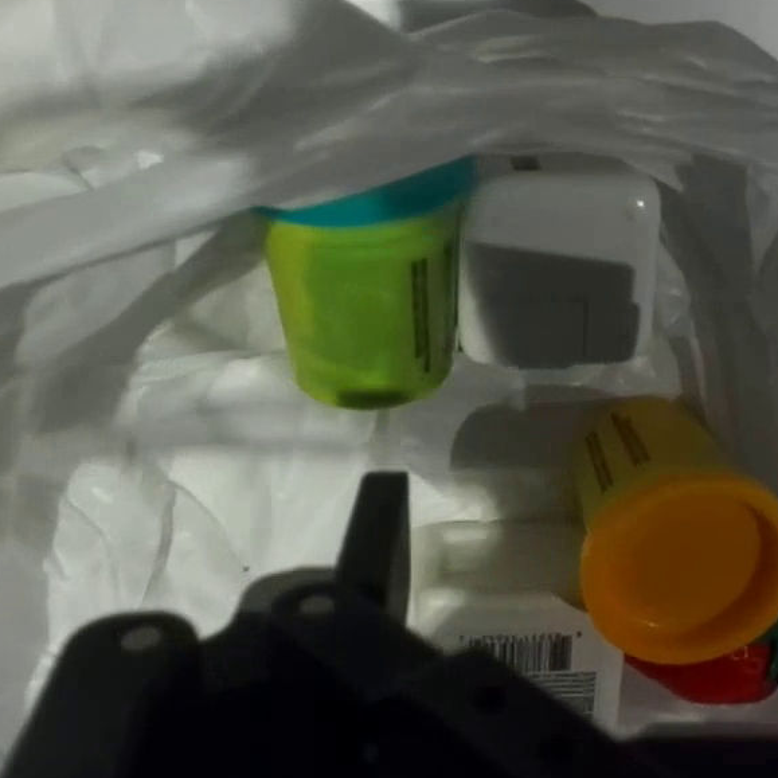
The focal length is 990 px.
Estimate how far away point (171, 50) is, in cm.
16.7
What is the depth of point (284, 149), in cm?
14.1
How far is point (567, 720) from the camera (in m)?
0.09
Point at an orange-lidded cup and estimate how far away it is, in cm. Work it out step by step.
Pixel: (692, 546)
Opposite edges: (683, 407), (697, 661)
Apparent size = sqrt((697 - 683)**2 + (661 - 407)**2) = 254 px
Real size ~ 6.1 cm
Distance = focal length * real size / apparent size = 990 * 6.1 / 254 = 23.8 cm
